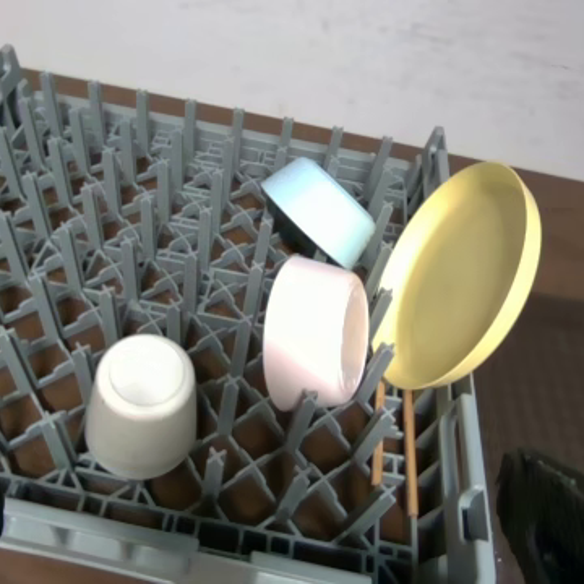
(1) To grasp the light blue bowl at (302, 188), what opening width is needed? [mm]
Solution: 52 mm
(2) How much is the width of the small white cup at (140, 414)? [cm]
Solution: I'd put it at 6.4 cm.
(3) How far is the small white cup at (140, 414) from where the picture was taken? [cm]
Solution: I'd estimate 29.6 cm.
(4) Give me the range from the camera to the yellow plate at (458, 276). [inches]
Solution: It's roughly 16.5 in from the lens.
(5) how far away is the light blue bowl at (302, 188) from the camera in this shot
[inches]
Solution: It's roughly 17.7 in from the lens.
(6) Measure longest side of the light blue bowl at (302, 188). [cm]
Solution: That's around 10.2 cm.
